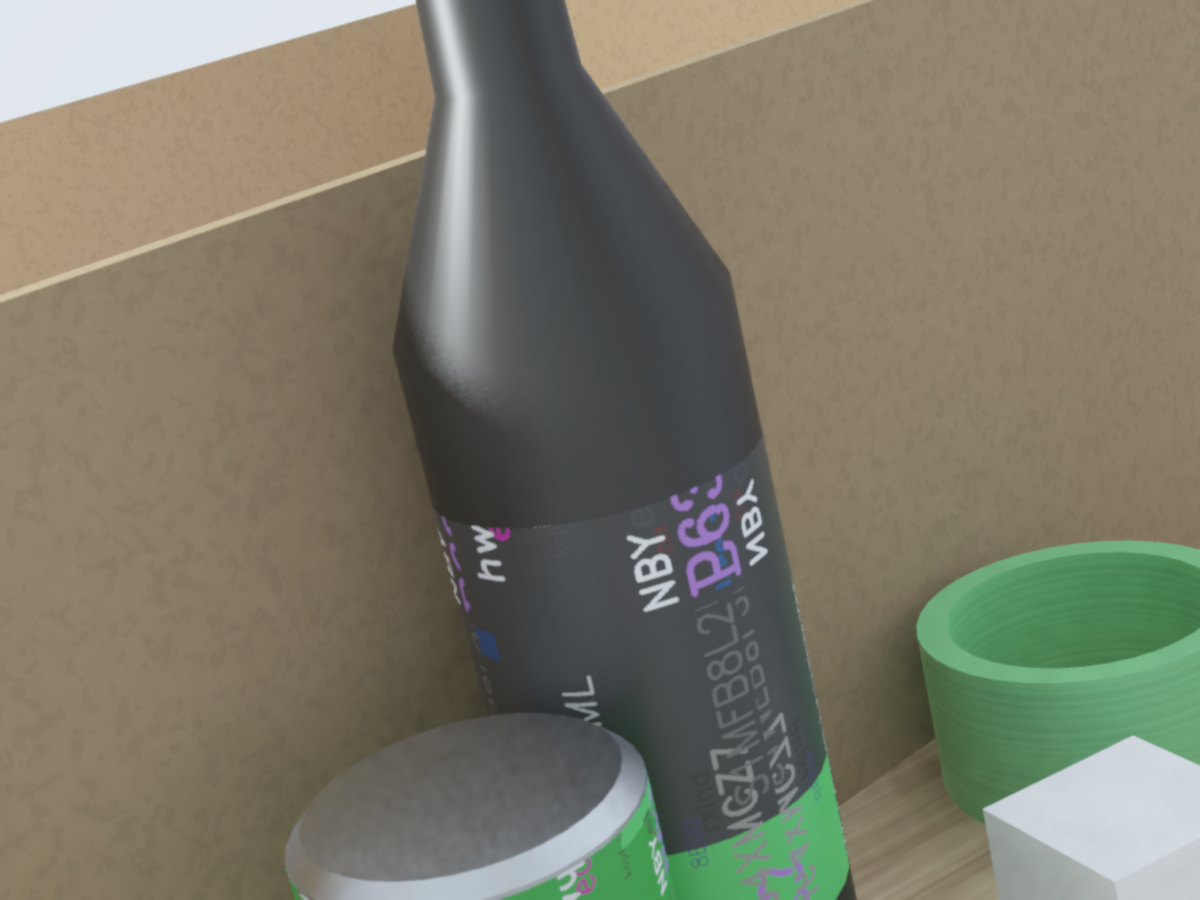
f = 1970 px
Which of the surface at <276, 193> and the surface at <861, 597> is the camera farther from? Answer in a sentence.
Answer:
The surface at <276, 193> is the more distant one.
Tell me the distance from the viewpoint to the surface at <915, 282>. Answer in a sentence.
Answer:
The camera is 22.8 in from the surface at <915, 282>.
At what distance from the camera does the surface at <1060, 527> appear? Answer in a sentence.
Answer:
It's roughly 25.1 in from the lens.
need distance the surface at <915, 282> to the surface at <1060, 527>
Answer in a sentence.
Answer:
They're about 4.3 in apart.
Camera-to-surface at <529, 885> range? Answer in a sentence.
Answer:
It's about 14.3 in away.
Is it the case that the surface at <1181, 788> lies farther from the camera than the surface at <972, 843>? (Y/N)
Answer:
N
